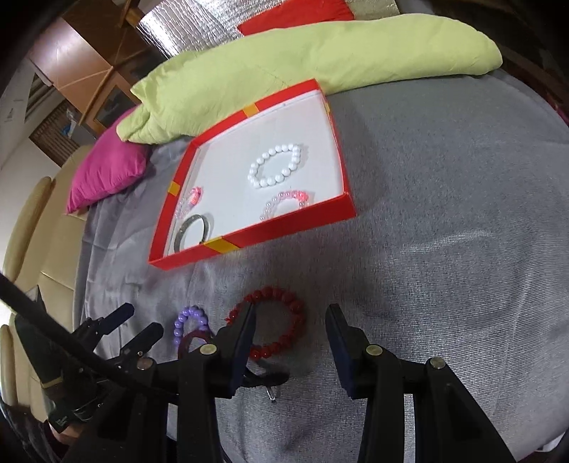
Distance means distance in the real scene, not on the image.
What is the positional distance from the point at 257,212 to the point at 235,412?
0.635 feet

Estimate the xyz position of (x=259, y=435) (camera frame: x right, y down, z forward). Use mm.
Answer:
(-24, 150, 130)

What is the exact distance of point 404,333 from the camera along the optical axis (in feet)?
0.39

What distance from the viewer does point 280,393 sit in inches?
5.44

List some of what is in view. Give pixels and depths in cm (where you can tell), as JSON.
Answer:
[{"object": "white bead bracelet", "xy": [275, 165]}, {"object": "red bead bracelet", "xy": [280, 327]}, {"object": "purple bead bracelet", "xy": [188, 320]}, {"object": "red box", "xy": [248, 238], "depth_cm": 19.7}]

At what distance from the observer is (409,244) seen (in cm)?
14.1

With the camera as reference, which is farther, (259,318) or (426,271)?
(259,318)

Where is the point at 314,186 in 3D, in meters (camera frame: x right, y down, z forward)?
(0.025, -0.061, 0.199)

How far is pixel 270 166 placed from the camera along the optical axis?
24.1 centimetres

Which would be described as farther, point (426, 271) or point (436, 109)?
point (436, 109)

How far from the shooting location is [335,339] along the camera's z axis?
0.303ft

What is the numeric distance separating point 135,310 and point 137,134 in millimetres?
439

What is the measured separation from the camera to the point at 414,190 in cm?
15.7

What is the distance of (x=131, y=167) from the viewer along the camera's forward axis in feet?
1.47

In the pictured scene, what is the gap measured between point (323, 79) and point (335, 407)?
1.346 ft

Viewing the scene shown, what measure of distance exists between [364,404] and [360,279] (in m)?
0.09

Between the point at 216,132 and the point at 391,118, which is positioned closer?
the point at 391,118

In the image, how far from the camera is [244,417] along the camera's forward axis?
0.14 meters
